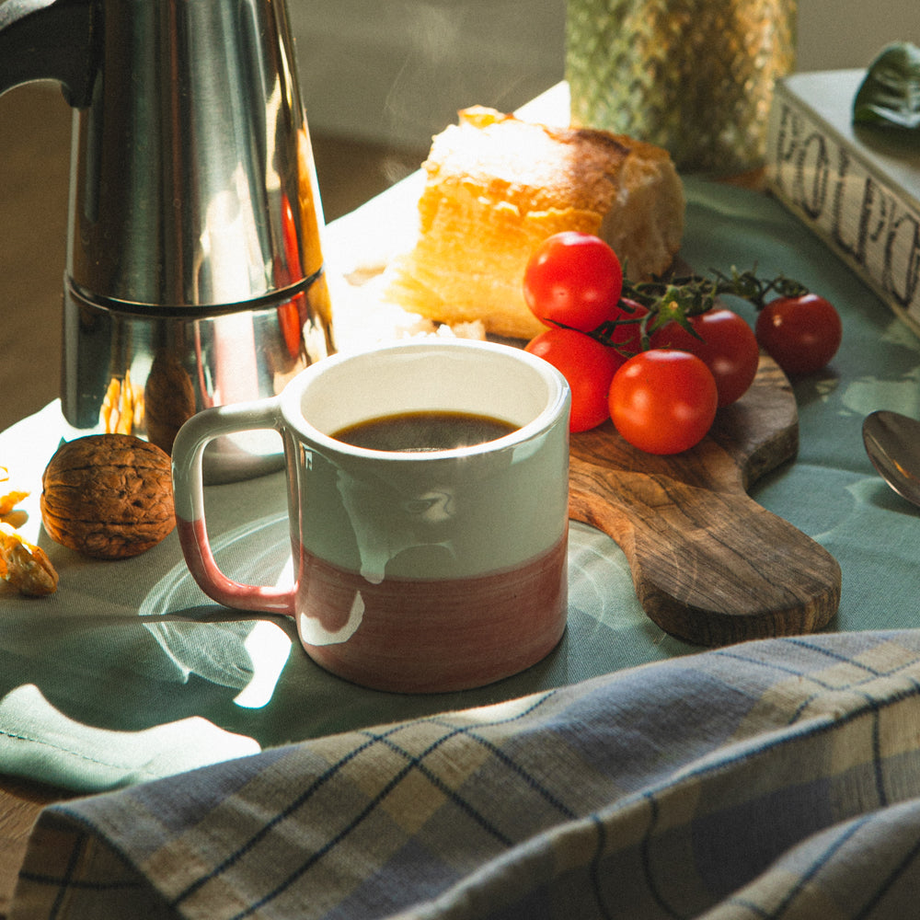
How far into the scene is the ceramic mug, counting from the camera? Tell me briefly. Somewhere near 445 mm.
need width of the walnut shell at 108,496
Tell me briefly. About 39 mm, judging by the image.
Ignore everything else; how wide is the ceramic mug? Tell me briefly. Something like 98 mm.
